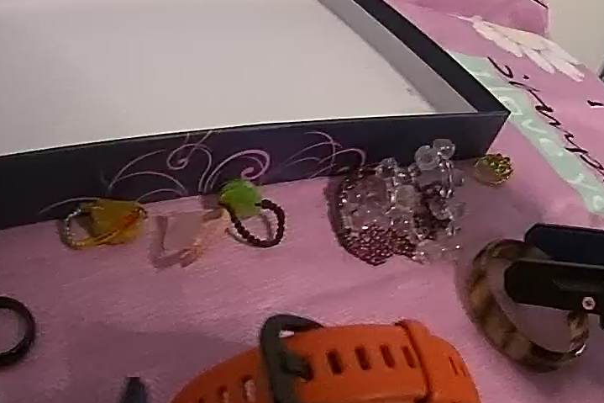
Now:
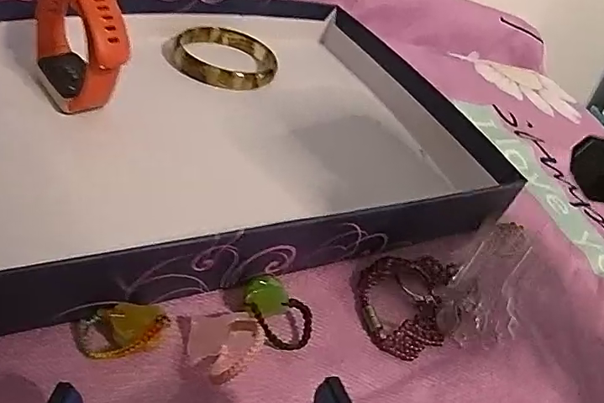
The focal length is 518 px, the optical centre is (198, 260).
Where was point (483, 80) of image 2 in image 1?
[481, 37]
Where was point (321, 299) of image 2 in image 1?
[296, 206]
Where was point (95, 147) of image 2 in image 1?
[90, 80]
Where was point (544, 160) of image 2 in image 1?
[540, 108]
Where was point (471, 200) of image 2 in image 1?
[448, 123]
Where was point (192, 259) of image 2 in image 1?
[167, 156]
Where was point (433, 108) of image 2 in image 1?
[419, 50]
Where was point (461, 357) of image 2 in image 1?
[435, 268]
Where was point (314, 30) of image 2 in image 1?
out of view
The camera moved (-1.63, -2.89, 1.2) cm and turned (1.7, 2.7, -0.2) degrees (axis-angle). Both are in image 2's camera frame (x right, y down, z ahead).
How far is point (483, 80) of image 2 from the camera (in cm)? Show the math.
Match in image 1: (481, 37)
Lens distortion: too large to triangulate
Estimated depth: about 39.0 cm
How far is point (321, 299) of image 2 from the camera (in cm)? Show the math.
Match in image 1: (296, 206)
Lens distortion: small
Without the rotation = (296, 206) rotated by (-1.7, -2.7, 0.2) degrees = (271, 222)
Disparity in y = 222 - 299 = -77 px
Pixels from centre = 222 - 260 = -38 px
Depth = (focal length * move down - pixels from centre * move ahead) / disparity = (518 * (-2.89) - (-38) * 1.2) / (-77) = (-1497.02 - (-45.6)) / (-77) = -1451.42 / (-77) = 18.8 cm
